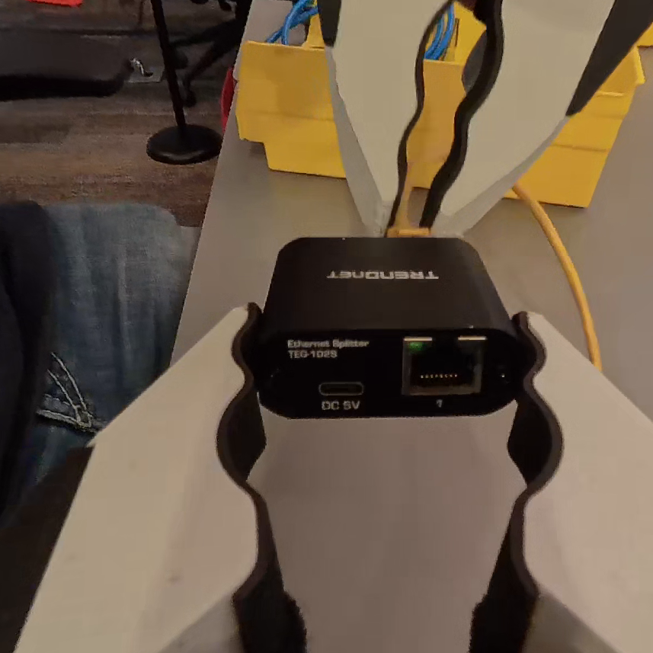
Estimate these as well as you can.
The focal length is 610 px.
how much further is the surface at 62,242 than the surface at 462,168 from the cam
274mm
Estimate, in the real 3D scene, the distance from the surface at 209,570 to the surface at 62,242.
409mm
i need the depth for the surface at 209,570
72mm
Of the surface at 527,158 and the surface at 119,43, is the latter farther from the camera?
yes
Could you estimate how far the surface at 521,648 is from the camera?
69mm
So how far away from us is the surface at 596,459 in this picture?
84mm
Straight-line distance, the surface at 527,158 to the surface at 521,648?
130mm
